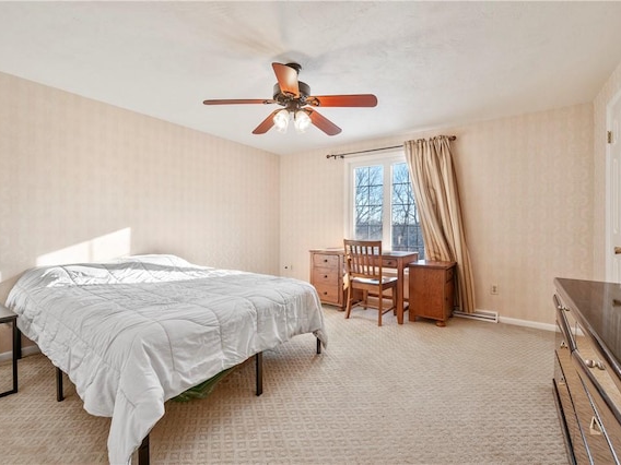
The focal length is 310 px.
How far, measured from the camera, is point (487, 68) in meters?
2.43

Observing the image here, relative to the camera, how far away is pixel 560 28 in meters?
1.95

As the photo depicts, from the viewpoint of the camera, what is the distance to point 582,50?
7.21 ft

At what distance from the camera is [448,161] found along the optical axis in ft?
12.2

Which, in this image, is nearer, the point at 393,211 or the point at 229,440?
the point at 229,440

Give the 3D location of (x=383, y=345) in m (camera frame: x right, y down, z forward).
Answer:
(0.68, 1.07, 2.93)

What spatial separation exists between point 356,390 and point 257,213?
337 centimetres

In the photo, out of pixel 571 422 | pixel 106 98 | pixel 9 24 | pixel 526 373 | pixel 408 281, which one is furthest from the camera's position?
pixel 408 281

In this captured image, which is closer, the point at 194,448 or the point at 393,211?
the point at 194,448

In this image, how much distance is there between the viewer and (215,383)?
2003 millimetres

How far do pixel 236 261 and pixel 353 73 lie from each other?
10.0ft

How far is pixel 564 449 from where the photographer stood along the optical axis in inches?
61.2

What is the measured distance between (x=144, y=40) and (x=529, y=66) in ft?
9.31

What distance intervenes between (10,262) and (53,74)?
1.61 metres

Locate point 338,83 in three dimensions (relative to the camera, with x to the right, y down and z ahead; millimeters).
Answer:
(237, -1277, 2645)

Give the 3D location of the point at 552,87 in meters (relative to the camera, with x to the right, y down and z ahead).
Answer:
(2.17, -1.30, 2.79)

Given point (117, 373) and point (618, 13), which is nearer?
point (117, 373)

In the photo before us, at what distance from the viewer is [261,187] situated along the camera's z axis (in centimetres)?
503

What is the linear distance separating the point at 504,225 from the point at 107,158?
14.4 feet

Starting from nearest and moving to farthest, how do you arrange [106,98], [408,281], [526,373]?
[526,373] < [106,98] < [408,281]

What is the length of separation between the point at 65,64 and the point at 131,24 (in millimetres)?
929

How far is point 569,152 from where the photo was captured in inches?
126

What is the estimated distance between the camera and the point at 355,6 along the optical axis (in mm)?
1747
